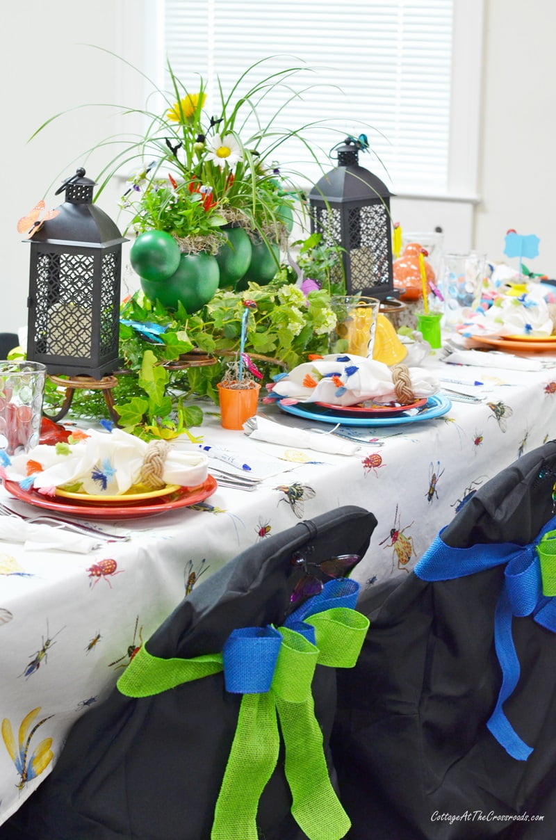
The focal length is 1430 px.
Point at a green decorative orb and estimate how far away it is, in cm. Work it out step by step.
Position in the image: (186, 284)
Edges: (149, 300), (218, 269)
Span in the image = sqrt((218 - 149)^2 + (300 - 269)^2) = 76 px
True span: about 12.2 cm
Depth = focal length * true span / span in the image = 1430 * 12.2 / 76 = 229.6 cm
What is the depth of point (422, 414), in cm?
230.7
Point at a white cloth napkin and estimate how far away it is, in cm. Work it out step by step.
Position in the image: (349, 382)
Edges: (273, 384), (438, 382)
Span in the image = sqrt((438 - 273)^2 + (384 - 382)^2) = 165 px
True span: about 26.9 cm
Depth = focal length * true span / span in the image = 1430 * 26.9 / 165 = 233.1 cm
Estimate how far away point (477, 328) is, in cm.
294.9
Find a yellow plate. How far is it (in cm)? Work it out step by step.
Position in the image: (121, 498)
Edges: (56, 495), (179, 488)
Span in the image = sqrt((179 - 56)^2 + (495 - 488)^2) = 123 px
True span: about 16.2 cm
Depth = focal length * true span / span in the image = 1430 * 16.2 / 123 = 188.3 cm
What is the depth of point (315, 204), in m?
2.696
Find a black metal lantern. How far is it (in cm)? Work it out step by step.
Position in the image: (76, 286)
Edges: (74, 375), (77, 170)
Span in the image = sqrt((77 - 74)^2 + (375 - 170)^2) = 205 px
True span: about 30.9 cm
Depth = focal length * true span / span in the image = 1430 * 30.9 / 205 = 215.5 cm
